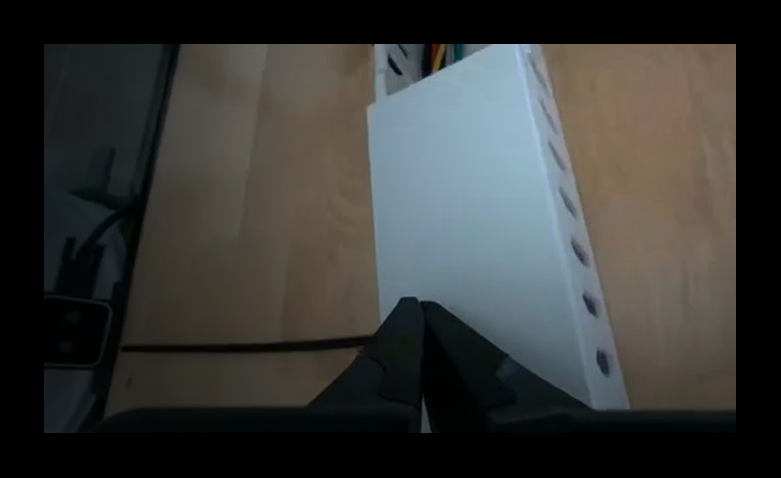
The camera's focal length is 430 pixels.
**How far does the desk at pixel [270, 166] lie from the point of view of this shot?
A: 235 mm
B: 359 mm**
A: 235 mm

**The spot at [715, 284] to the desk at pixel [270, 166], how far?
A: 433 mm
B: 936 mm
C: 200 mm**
C: 200 mm

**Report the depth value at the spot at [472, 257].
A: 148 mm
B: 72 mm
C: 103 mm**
C: 103 mm

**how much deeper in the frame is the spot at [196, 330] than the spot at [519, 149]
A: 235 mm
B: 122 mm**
B: 122 mm

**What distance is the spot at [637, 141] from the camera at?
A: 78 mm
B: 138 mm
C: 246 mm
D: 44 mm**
B: 138 mm

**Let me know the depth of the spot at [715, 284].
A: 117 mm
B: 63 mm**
A: 117 mm

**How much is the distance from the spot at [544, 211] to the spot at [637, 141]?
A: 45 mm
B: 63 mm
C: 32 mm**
B: 63 mm

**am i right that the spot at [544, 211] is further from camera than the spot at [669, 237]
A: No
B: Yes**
A: No

